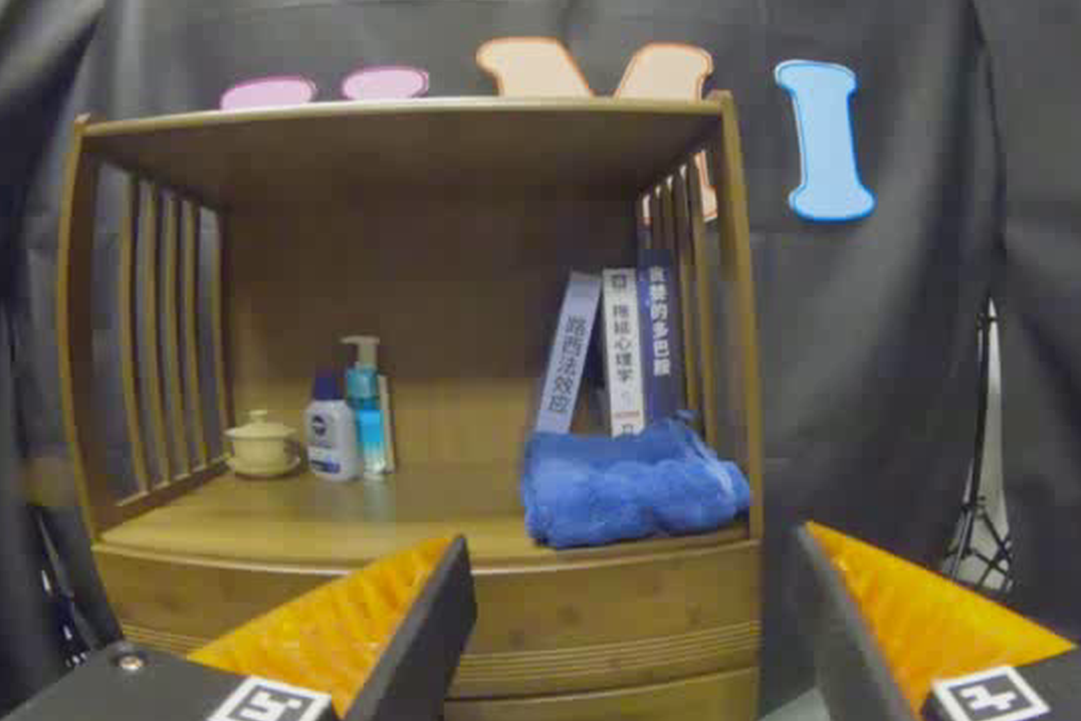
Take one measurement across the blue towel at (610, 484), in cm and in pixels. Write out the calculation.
Real span ≈ 16.3 cm
Edge pixels: (521, 493), (741, 472)
Span in the image = √((741 − 521)² + (493 − 472)²) = 221 px
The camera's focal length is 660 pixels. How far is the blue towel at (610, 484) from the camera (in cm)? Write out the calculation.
Distance from the camera = focal length × real span ÷ span in the image = 660 × 16.3 ÷ 221 = 48.7 cm
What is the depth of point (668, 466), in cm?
47.9
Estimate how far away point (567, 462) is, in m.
0.50
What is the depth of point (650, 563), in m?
0.45
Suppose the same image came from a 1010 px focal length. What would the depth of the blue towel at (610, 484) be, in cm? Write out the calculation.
Distance from the camera = focal length × real span ÷ span in the image = 1010 × 16.3 ÷ 221 = 74.5 cm
